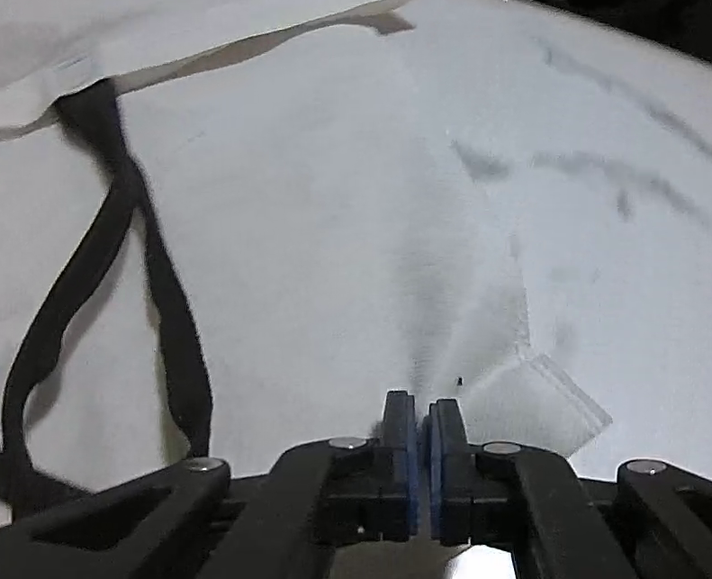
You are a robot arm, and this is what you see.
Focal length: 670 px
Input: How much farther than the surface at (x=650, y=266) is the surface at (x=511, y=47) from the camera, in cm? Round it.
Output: Close to 9 cm.
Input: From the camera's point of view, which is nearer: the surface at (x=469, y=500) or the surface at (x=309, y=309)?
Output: The surface at (x=469, y=500).
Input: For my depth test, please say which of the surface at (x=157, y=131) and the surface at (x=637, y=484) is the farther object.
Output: The surface at (x=157, y=131), it's more distant.
